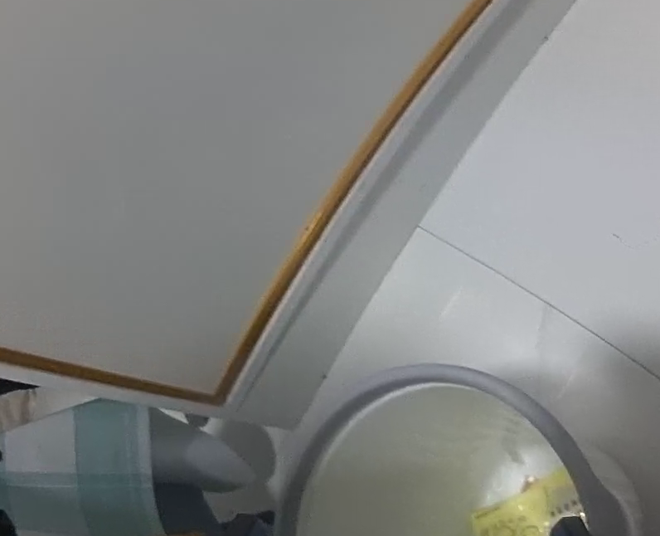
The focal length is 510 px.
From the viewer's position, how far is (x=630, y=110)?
1.445ft

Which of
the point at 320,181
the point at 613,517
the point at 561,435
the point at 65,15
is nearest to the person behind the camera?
the point at 613,517

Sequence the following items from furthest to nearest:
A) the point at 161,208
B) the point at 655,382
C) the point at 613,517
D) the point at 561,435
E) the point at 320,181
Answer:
1. the point at 320,181
2. the point at 161,208
3. the point at 655,382
4. the point at 561,435
5. the point at 613,517

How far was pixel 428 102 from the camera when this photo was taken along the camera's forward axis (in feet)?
1.605

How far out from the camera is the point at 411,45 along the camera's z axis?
0.465m

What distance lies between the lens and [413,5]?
0.444m

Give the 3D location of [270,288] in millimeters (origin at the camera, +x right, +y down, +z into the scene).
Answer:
(-59, 19, 509)

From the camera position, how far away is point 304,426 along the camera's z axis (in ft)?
1.952

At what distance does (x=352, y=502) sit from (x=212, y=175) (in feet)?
0.937

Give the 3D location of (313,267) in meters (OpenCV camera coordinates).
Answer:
(-0.017, -0.001, 0.503)

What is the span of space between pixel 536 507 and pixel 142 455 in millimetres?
378

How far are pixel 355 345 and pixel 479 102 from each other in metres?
0.310

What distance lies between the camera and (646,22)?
0.459 metres

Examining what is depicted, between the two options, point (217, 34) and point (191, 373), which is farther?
point (191, 373)

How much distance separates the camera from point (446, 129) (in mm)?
526

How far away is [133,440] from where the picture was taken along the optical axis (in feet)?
1.540

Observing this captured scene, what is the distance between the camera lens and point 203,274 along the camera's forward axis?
1.518 feet

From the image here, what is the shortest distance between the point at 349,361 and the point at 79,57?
424mm

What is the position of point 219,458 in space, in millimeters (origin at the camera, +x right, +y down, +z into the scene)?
(-134, 214, 556)

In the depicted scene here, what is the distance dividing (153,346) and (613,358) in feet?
1.350

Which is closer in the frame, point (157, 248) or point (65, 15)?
point (65, 15)

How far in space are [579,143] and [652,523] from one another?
0.369 metres

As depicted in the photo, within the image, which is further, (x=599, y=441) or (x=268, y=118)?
(x=268, y=118)
